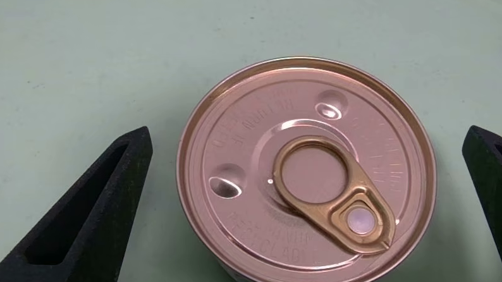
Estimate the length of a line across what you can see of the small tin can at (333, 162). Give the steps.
Actual size ~ 6.6 cm
Edge pixels: (191, 224), (421, 125)
Apparent size = sqrt((421 - 191)**2 + (224 - 125)**2) = 250 px
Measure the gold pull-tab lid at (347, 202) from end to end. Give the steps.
Actual size ~ 3.5 cm
Edge pixels: (282, 148), (392, 239)
Apparent size = sqrt((392 - 282)**2 + (239 - 148)**2) = 143 px
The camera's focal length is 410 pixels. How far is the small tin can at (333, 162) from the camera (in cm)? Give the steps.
Distance from the camera = focal length * actual size / apparent size = 410 * 6.6 / 250 = 10.8 cm
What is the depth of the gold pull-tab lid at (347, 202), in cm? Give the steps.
Distance from the camera = focal length * actual size / apparent size = 410 * 3.5 / 143 = 10.0 cm
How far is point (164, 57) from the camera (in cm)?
16.5
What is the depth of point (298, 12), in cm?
17.8
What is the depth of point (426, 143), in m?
0.109
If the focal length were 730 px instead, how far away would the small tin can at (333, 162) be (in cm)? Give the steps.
Distance from the camera = focal length * actual size / apparent size = 730 * 6.6 / 250 = 19.3 cm
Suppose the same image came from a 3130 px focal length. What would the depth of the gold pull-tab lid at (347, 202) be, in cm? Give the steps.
Distance from the camera = focal length * actual size / apparent size = 3130 * 3.5 / 143 = 76.6 cm
